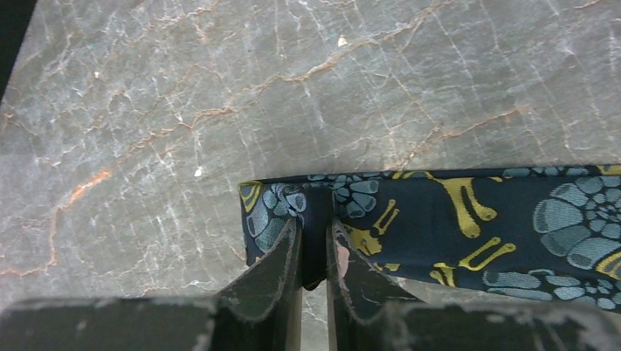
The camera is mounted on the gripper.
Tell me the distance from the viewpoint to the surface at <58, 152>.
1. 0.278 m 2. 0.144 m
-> 1
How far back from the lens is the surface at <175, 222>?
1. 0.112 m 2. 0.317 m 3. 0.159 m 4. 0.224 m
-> 4
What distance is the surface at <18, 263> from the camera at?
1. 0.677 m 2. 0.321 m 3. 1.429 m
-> 2
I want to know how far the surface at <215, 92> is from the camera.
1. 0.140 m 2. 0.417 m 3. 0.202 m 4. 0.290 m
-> 3
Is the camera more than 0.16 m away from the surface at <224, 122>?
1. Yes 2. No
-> 1
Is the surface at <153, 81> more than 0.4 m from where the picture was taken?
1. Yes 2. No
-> 2
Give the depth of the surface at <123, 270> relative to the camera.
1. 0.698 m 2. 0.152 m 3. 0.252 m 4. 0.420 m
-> 3
